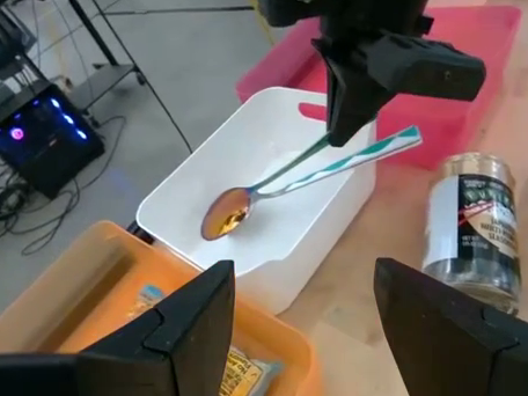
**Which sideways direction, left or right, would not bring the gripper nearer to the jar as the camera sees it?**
left

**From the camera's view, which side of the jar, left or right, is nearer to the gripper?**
left

